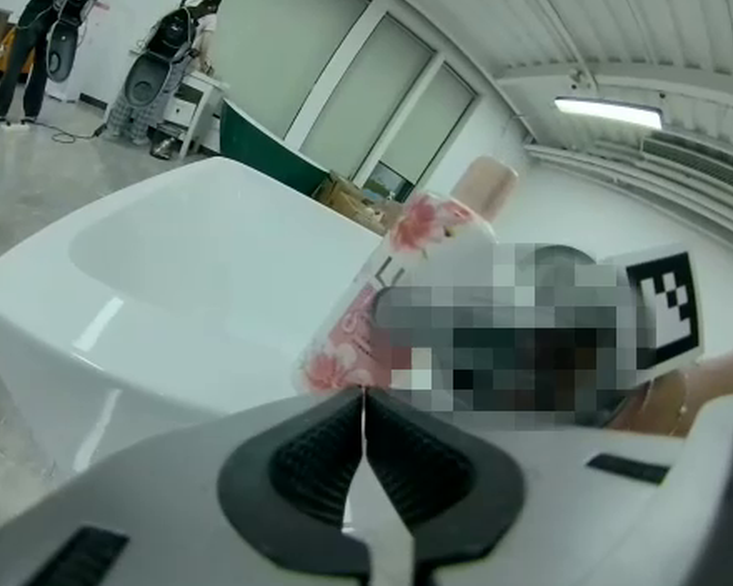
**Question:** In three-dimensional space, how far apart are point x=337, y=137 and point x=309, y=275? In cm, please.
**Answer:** About 279.1cm

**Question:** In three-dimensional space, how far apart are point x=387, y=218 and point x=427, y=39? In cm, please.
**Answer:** About 265.3cm

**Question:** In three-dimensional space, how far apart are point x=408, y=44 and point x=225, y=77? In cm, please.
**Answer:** About 235.8cm

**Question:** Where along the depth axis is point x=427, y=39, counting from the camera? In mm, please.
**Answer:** About 2219mm

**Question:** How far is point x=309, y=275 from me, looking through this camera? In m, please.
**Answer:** About 0.855m

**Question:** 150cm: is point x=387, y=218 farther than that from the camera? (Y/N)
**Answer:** Y

